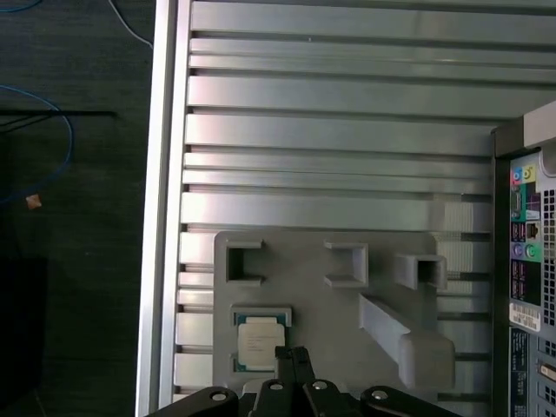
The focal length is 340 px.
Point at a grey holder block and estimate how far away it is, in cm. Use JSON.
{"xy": [415, 269], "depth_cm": 29.6}
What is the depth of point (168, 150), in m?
0.35
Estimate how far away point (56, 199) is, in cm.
119.7
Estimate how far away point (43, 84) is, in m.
1.22
